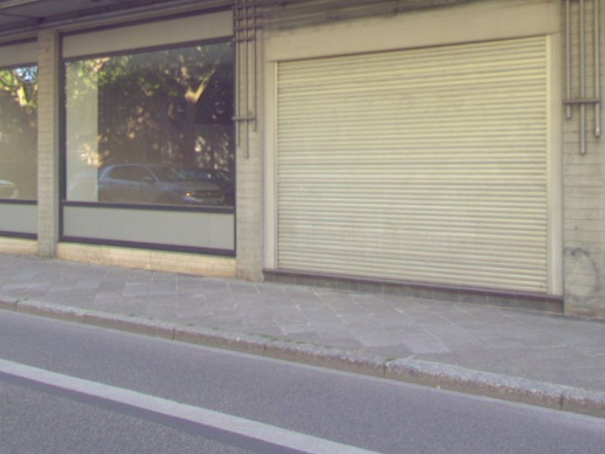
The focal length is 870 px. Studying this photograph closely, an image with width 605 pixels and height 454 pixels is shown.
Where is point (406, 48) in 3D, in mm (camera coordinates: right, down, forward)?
(1091, -1850, 9264)

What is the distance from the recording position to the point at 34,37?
13.0 m

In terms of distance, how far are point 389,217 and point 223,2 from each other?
3434 mm

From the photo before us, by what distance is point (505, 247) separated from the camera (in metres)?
8.78

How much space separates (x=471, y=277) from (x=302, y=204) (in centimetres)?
217

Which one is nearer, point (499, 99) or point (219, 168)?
point (499, 99)

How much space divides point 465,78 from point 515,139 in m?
0.79

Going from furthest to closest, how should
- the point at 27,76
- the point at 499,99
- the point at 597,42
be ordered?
the point at 27,76
the point at 499,99
the point at 597,42

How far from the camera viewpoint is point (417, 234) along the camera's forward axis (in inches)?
367

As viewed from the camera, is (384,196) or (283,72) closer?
(384,196)

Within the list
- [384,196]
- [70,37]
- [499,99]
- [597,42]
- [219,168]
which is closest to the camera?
[597,42]

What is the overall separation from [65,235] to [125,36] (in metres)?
3.09

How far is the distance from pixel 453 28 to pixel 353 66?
1264 millimetres

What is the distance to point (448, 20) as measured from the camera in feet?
29.3

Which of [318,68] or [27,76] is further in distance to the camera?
[27,76]

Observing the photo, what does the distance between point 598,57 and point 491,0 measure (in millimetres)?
1214

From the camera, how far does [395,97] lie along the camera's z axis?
9413 mm

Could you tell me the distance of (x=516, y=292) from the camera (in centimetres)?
868

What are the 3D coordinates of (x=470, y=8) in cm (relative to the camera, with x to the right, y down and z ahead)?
(167, -214, 879)

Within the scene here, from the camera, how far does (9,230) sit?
44.7ft

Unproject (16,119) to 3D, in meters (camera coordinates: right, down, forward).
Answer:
(-5.70, -2.07, 16.77)

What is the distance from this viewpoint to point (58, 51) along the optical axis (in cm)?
1267

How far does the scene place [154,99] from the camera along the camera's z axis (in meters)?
19.8
